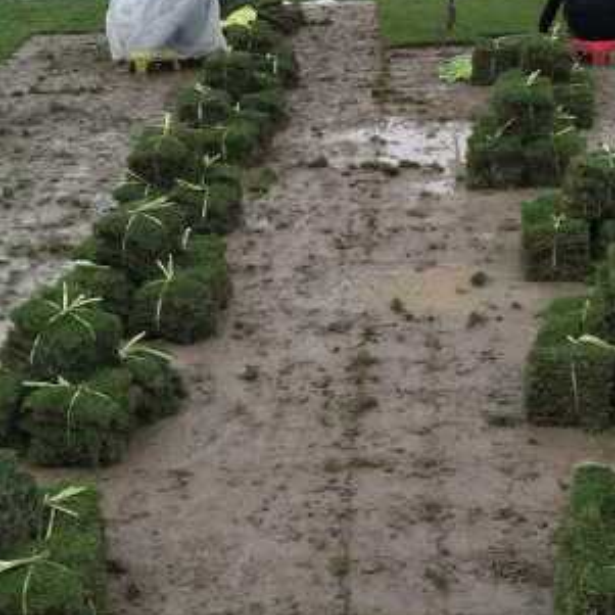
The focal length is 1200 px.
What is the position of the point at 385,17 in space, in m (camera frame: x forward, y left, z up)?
(14.52, -0.94, 3.49)

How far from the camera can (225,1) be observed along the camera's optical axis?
14.7 m

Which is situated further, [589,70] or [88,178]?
[589,70]

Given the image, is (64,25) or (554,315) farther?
(64,25)

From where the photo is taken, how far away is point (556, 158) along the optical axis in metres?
8.87

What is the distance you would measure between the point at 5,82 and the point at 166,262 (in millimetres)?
6364

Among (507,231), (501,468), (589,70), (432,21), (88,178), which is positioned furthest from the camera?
(432,21)

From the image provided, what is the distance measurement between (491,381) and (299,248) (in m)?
2.28

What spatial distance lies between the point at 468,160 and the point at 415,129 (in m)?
1.51

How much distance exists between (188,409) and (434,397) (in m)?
1.23

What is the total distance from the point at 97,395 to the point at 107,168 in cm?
456

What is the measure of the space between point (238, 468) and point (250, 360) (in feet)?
3.72

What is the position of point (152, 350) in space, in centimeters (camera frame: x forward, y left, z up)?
(612, 78, -22)

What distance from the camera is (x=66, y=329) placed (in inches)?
229

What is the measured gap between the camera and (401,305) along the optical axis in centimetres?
703

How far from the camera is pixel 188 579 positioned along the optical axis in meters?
4.77

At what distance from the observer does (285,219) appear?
8.54 m

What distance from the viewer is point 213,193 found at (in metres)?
8.20

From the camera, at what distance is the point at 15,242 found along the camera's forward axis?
8.39 metres

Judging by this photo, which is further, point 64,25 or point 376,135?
point 64,25

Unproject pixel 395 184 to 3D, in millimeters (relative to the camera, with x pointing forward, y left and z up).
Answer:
(9090, -665, 926)

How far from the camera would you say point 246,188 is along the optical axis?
30.1 ft

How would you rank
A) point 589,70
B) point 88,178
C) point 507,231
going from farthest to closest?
1. point 589,70
2. point 88,178
3. point 507,231
